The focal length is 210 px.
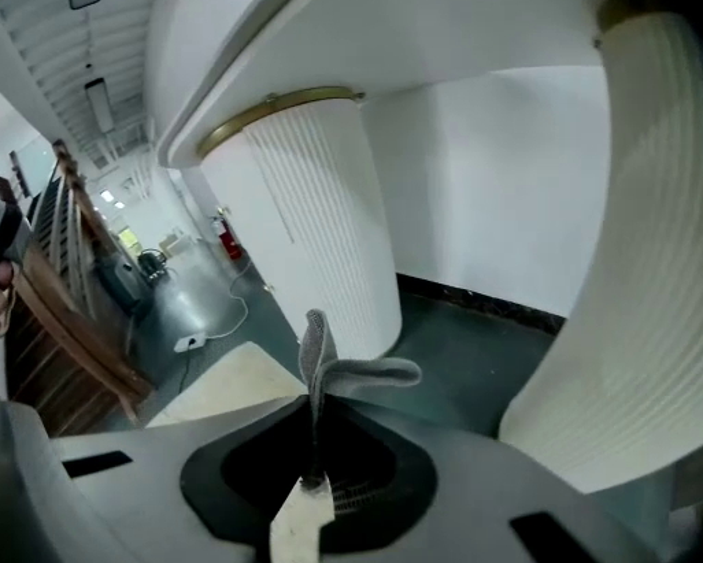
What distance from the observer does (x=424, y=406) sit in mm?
503

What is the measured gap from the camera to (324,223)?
0.379 m

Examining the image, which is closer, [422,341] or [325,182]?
[325,182]

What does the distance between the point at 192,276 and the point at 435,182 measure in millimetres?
2280

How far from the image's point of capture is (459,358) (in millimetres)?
586

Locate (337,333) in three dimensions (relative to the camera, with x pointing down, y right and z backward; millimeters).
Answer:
(138, -34, -537)

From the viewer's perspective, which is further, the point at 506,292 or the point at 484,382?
the point at 506,292

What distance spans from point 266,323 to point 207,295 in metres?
0.807

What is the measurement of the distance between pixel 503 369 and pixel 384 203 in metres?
0.632

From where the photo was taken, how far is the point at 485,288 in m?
0.637

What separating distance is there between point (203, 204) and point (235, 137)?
2.356 meters

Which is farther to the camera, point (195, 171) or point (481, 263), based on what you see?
point (195, 171)

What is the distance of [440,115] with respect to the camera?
0.431m

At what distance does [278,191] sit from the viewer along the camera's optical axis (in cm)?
32.5

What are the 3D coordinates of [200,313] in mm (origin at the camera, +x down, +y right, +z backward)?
(216, -1025, -1185)

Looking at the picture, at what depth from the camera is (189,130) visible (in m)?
0.221

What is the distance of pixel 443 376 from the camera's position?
0.558 metres
